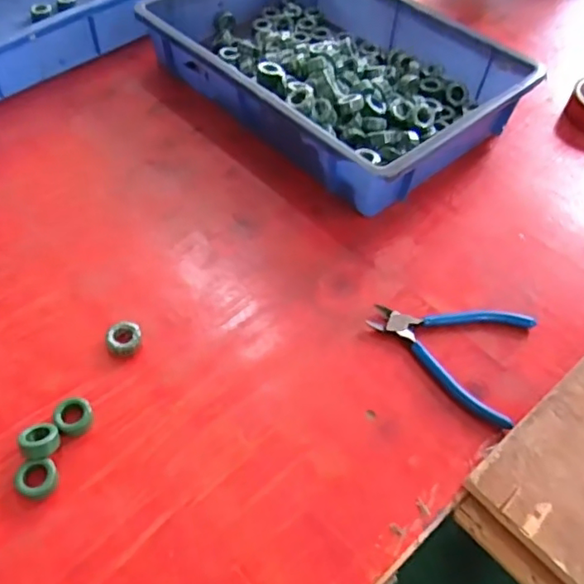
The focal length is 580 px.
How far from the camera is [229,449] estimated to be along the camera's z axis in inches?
18.60

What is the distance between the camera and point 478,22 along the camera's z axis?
90.1cm

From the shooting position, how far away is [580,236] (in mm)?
638

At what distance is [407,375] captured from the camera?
52.4 centimetres

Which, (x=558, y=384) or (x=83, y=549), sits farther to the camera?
(x=558, y=384)

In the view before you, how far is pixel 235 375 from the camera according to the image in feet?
1.691

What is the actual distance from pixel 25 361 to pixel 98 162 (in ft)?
0.892

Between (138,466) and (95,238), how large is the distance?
25.4 centimetres

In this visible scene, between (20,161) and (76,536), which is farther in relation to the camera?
(20,161)

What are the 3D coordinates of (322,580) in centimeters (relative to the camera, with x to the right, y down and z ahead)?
(2.2, 20.7, 41.7)

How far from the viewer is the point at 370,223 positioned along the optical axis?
2.075 feet

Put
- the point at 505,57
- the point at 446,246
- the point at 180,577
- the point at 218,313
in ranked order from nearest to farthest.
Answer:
the point at 180,577
the point at 218,313
the point at 446,246
the point at 505,57

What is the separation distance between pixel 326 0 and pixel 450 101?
26.3 cm

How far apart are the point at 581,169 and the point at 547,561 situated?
471 mm

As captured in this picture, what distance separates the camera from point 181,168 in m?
0.670

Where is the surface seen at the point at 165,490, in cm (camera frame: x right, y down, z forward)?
(-9.9, 15.5, 44.8)

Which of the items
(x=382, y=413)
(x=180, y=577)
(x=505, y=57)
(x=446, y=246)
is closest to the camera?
(x=180, y=577)

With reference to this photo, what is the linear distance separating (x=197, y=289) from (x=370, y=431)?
0.212 m

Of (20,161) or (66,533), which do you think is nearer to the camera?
(66,533)

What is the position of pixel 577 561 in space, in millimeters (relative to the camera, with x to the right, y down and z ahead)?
(205, 194, 426)

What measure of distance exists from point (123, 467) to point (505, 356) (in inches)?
13.76

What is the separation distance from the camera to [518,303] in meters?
0.580

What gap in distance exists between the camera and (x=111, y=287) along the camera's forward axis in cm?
56.3
